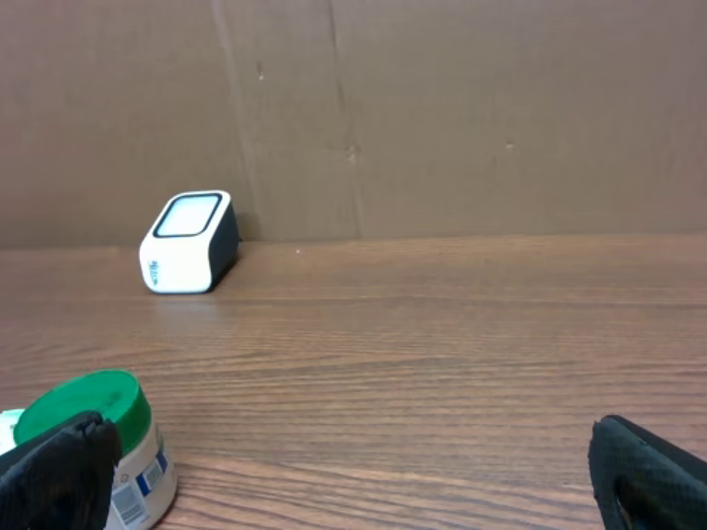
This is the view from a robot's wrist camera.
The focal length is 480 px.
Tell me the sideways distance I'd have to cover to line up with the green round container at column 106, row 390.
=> 0.150 m left
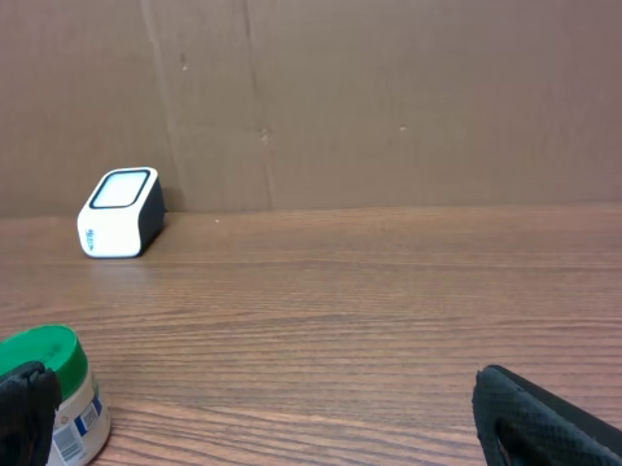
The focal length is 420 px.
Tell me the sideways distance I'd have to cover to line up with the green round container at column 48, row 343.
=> 0.150 m left
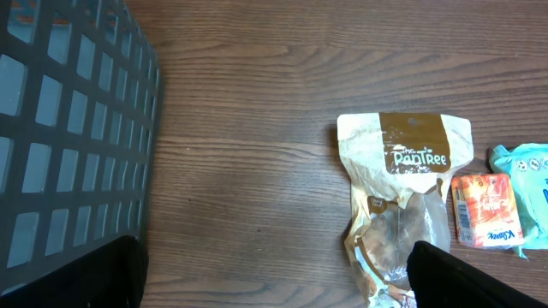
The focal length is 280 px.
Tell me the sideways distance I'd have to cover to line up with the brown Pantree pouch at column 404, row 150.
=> 0.128 m right
